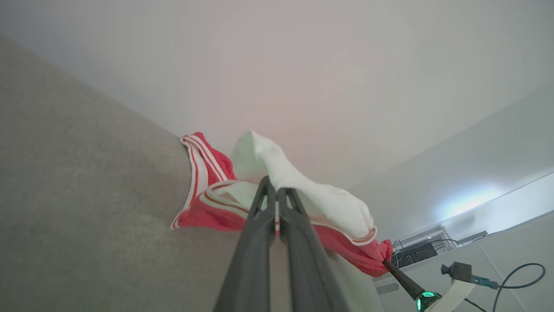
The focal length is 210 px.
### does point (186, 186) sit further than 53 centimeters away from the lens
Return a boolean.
false

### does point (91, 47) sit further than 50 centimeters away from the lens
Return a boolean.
false

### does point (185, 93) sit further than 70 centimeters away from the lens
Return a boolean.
false

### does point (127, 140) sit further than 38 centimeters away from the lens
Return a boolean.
false

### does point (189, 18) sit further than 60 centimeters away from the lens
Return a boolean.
false

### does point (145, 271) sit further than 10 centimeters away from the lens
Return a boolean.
true

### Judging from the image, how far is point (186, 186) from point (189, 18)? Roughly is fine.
25 centimeters

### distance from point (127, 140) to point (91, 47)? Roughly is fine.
20 centimeters

